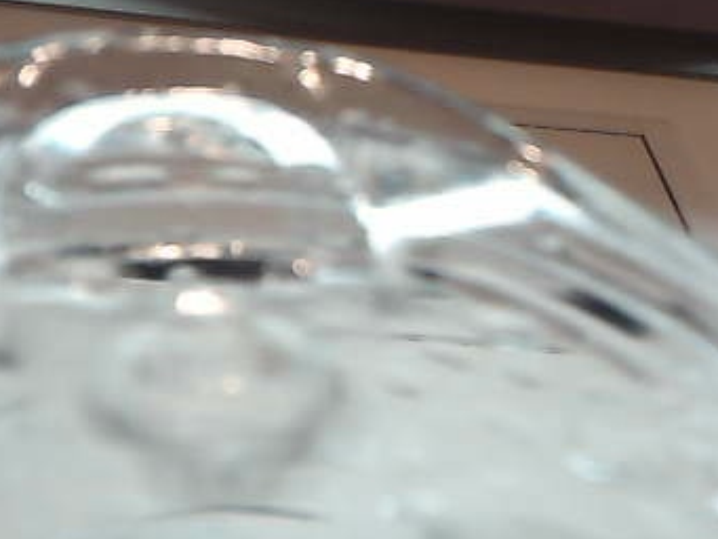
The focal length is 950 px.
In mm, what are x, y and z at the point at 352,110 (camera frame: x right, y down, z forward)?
(-2, -52, 315)

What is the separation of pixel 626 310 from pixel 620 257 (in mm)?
24

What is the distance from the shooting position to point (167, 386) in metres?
0.204

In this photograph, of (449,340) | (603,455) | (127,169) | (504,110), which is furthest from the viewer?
(504,110)

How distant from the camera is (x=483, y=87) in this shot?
1.099ft

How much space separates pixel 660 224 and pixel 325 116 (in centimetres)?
11.0

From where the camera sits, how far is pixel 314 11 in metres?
0.346

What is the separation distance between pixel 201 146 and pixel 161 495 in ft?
0.430

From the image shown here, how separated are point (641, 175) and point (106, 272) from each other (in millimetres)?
166

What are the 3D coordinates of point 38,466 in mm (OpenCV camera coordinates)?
(-62, 38, 184)

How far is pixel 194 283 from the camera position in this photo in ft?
0.769

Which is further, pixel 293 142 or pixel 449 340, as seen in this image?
pixel 293 142

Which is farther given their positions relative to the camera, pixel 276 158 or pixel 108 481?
pixel 276 158

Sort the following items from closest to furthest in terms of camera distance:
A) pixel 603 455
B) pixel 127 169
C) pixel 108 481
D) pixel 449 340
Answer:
pixel 108 481, pixel 603 455, pixel 449 340, pixel 127 169

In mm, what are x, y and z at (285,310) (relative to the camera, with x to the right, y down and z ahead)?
(-18, 10, 229)

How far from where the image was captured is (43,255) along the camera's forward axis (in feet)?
0.780

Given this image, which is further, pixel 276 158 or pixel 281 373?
pixel 276 158

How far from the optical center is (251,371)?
211 millimetres

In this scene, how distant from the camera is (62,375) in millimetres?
204

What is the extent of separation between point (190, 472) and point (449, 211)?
4.71 inches

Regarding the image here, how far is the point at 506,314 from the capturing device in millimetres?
237

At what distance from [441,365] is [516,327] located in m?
0.026

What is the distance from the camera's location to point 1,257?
235 mm
